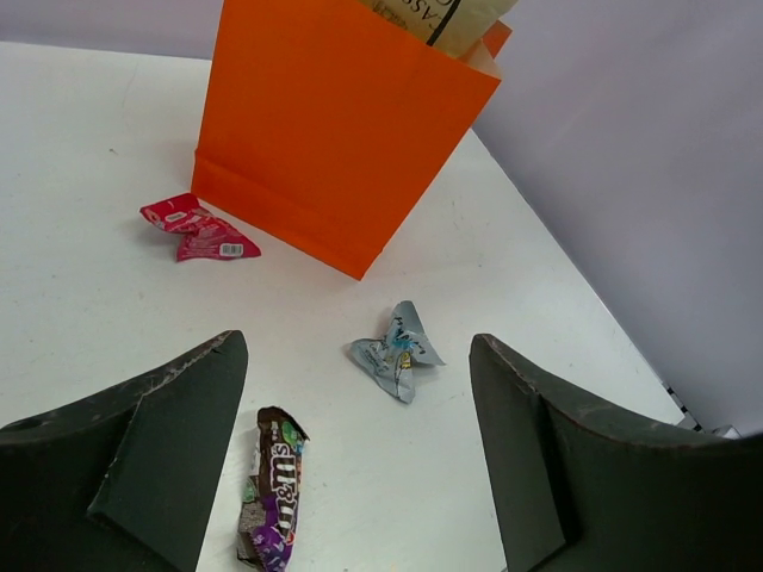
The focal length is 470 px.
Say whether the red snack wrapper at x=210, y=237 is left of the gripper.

Yes.

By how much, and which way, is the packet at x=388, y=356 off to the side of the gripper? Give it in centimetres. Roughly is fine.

2 centimetres right.

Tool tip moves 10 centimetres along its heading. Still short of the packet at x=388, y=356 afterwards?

Yes.

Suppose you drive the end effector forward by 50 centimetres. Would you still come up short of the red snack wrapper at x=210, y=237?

No.

